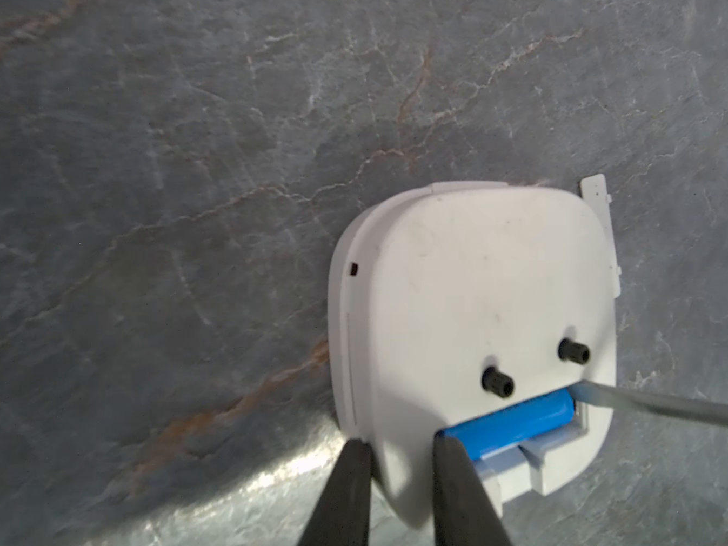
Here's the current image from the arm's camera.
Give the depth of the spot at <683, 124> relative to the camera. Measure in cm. 18.6 centimeters
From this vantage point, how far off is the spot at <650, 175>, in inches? 7.0 inches
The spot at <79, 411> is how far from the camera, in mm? 102 millimeters
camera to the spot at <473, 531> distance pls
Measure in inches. 2.6 inches
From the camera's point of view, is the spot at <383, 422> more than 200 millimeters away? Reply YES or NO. NO
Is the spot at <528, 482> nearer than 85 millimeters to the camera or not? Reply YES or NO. NO
